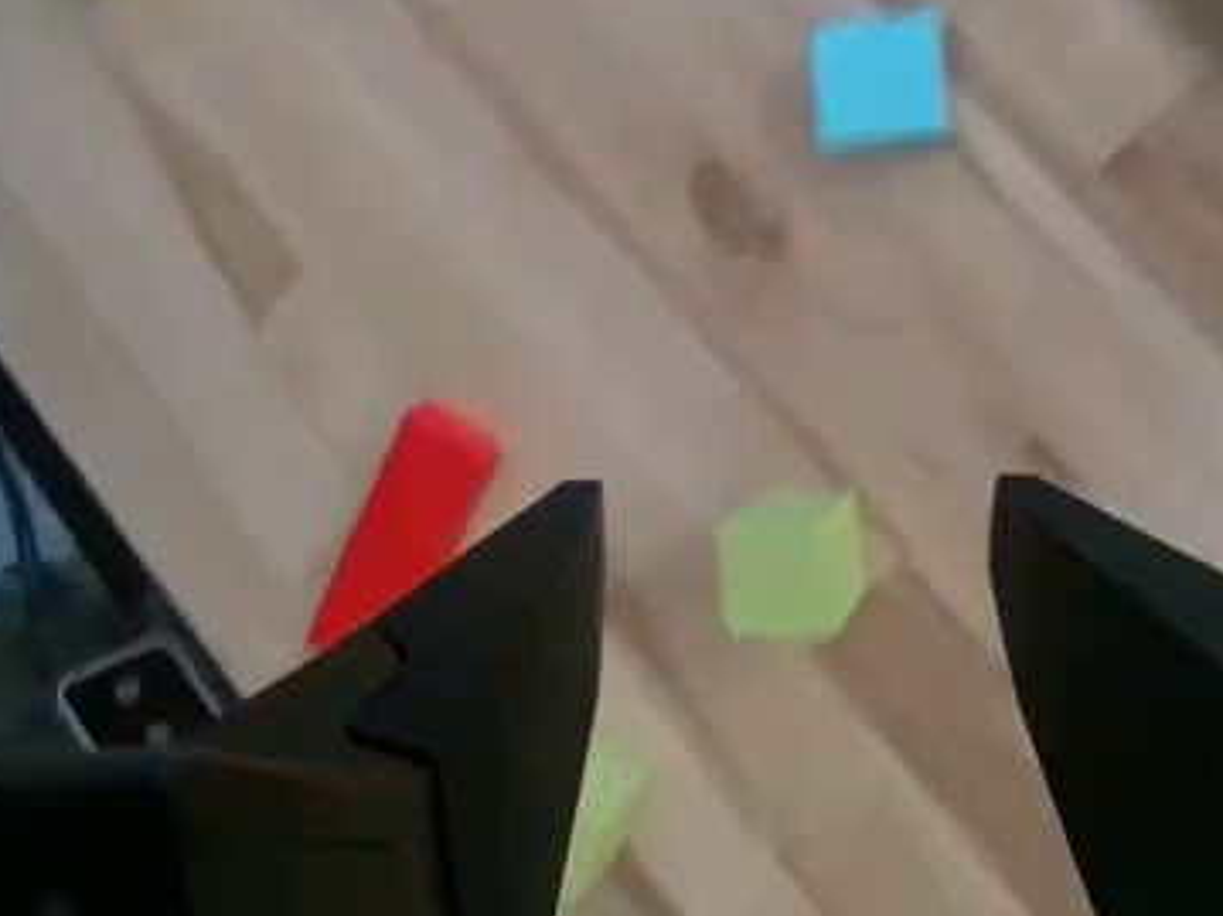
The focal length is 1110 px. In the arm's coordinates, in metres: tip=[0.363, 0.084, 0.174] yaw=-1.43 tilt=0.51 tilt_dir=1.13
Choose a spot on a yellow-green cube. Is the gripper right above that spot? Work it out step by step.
Yellow-green cube: at (785, 563)
Where the gripper would land: (1061, 351)
Error right in the image ~ -0.059 m
Error up in the image ~ -0.052 m
Image right, in the arm's axes = (cos(yaw), sin(yaw)) = (cos(-1.43), sin(-1.43)) = (0.140, -0.990)
Image up, in the arm's axes = (-sin(yaw), cos(yaw)) = (0.990, 0.140)
Move = error right * image right + error up * image up = -0.059 * (0.140, -0.990) + (-0.052) * (0.990, 0.140) = (-0.060, 0.051) m
Target = tip + move = (0.363, 0.084) + (-0.060, 0.051) = (0.303, 0.135) m
Distance to move = sqrt((-0.060)**2 + 0.051**2) = 0.079 m
Lined up (within 0.02 m)? 0.079 >= 0.02, so no
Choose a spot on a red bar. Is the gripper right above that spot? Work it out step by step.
Red bar: at (403, 526)
Where the gripper would land: (1061, 351)
Error right in the image ~ -0.184 m
Error up in the image ~ -0.060 m
Image right, in the arm's axes = (cos(yaw), sin(yaw)) = (cos(-1.43), sin(-1.43)) = (0.140, -0.990)
Image up, in the arm's axes = (-sin(yaw), cos(yaw)) = (0.990, 0.140)
Move = error right * image right + error up * image up = -0.184 * (0.140, -0.990) + (-0.060) * (0.990, 0.140) = (-0.085, 0.174) m
Target = tip + move = (0.363, 0.084) + (-0.085, 0.174) = (0.278, 0.258) m
Distance to move = sqrt((-0.085)**2 + 0.174**2) = 0.194 m
Lined up (within 0.02 m)? 0.194 >= 0.02, so no
